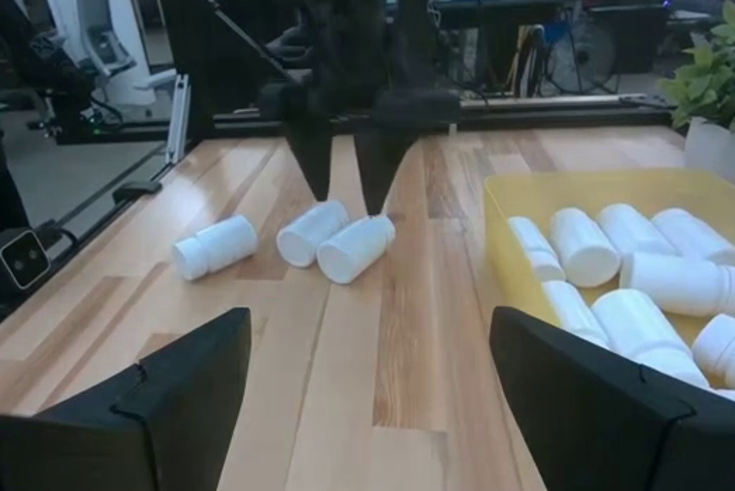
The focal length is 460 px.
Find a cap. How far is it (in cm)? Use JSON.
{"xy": [191, 258], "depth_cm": 39.5}
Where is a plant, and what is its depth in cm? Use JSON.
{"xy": [723, 89], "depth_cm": 44.6}
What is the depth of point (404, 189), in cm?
54.6
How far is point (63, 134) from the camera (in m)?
0.838
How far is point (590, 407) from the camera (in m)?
0.070
